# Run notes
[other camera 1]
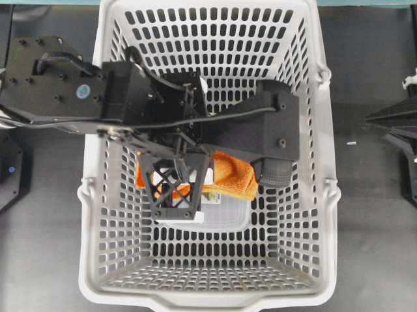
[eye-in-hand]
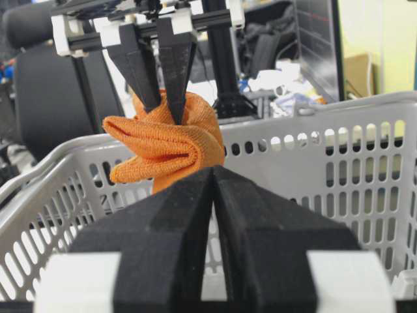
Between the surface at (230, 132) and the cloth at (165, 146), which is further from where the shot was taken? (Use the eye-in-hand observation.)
I think the surface at (230, 132).
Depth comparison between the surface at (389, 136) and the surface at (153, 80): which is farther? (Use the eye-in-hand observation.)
The surface at (389, 136) is the farther one.
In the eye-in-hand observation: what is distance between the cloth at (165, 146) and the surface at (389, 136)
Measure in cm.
It comes to 23 centimeters.
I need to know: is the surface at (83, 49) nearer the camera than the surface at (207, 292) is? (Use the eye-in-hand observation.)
yes
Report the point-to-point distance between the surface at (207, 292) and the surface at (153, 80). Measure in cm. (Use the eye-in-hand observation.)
About 24 centimeters.
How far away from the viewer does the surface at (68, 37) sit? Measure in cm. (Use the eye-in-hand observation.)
Roughly 30 centimeters.
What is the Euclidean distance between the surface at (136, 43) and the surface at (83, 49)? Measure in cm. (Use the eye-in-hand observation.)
About 4 centimeters apart.
